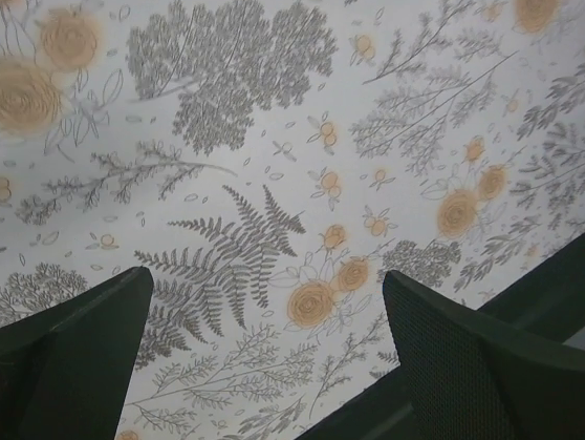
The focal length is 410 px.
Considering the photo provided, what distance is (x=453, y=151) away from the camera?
1.102 feet

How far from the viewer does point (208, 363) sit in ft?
0.998

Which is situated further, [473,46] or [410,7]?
[473,46]

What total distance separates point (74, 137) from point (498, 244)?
1.176 feet

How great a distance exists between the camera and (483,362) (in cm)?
8.1

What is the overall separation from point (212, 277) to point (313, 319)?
3.73 inches

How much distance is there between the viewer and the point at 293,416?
1.154 ft

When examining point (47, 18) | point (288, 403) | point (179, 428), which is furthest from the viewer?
point (288, 403)

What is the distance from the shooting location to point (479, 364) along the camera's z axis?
82 millimetres

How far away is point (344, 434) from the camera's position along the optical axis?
38.3 centimetres

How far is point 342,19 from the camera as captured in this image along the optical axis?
270 millimetres

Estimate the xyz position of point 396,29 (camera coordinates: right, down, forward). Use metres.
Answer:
(0.071, -0.130, 0.287)

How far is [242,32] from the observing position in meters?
0.248

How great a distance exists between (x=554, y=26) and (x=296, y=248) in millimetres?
271

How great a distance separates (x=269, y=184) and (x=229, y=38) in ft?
0.311

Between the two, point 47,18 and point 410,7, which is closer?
point 47,18

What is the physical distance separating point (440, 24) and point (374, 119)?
81mm

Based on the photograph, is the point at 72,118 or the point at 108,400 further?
the point at 72,118

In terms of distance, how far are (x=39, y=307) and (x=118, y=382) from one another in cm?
16.8

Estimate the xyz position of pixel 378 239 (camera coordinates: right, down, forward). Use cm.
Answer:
(6.9, 1.6, 33.2)

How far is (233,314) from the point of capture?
0.986 ft

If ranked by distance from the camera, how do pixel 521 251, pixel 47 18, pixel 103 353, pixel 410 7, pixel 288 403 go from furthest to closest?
pixel 521 251 > pixel 288 403 > pixel 410 7 > pixel 47 18 > pixel 103 353

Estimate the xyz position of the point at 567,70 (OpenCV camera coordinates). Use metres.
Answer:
(0.230, -0.125, 0.358)
